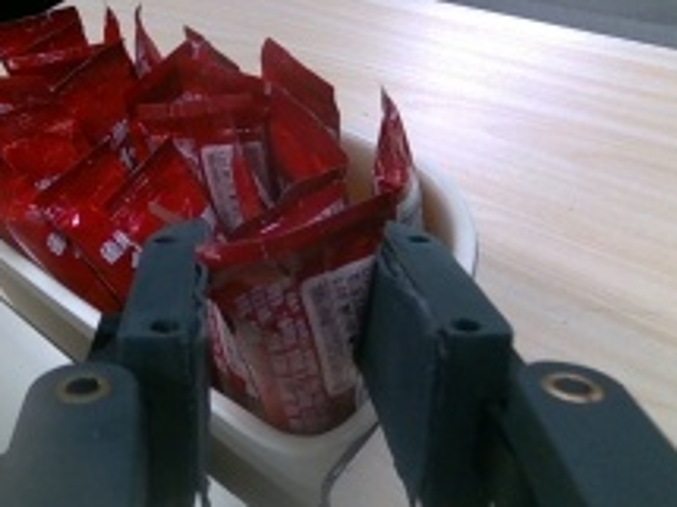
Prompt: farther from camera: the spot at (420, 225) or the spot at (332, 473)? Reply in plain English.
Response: The spot at (420, 225) sits farther back.

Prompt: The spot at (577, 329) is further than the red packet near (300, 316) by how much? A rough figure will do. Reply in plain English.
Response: The spot at (577, 329) is farther by 198mm.

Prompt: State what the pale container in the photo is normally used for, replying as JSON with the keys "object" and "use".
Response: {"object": "pale container", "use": "holding and storing small items"}

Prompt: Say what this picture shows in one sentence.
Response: A dark two-fingered gripper is positioned around a shiny red packet at the end of a pale container filled with similar packets.

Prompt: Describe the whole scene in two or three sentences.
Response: A pale container with rounded ends sits on a light wood-grain surface, packed with shiny red packets that have pale printing on them. In the foreground, the two dark jaws of a gripper are on either side of the nearest packet.

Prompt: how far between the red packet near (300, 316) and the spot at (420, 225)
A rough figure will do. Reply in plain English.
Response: About 59mm, straight-line.

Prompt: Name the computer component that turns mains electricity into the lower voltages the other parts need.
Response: The power supply unit

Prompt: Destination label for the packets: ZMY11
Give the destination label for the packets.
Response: The destination label for the packets is ZMY11.

